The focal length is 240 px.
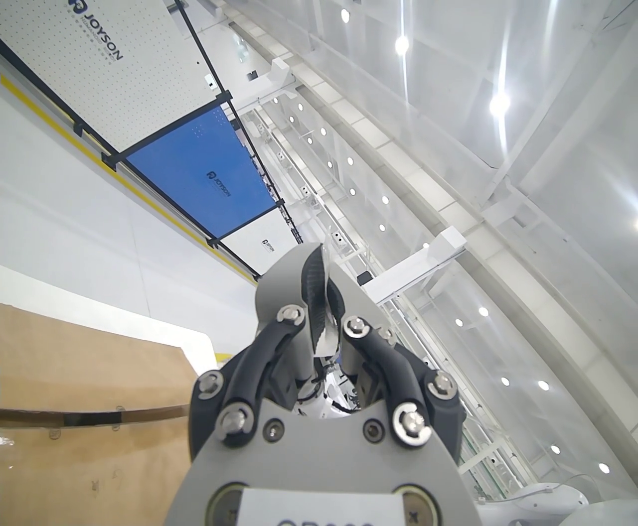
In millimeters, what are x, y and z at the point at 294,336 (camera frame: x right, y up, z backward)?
(-11, -26, -84)

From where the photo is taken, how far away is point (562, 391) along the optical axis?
4.065m

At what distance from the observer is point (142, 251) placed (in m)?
1.707

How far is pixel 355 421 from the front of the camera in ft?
0.203

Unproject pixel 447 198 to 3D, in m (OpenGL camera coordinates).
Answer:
(2.426, 1.278, -4.711)

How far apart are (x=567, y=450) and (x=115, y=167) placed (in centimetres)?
876.9

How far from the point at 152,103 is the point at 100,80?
325 mm

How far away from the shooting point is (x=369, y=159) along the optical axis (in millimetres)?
6150

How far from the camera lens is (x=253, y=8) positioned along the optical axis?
6.644 metres

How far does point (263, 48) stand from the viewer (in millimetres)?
6818

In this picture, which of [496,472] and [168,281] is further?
[496,472]

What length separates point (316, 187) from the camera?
7.378 metres

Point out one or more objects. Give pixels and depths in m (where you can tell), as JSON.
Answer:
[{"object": "white perforated board", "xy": [100, 65], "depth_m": 1.380}, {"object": "white ceiling", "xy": [523, 224]}]

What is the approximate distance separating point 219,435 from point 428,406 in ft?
0.188

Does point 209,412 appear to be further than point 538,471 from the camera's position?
No

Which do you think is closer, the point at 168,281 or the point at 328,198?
the point at 168,281

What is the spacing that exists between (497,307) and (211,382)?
591.0 cm

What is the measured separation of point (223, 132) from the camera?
210.2cm
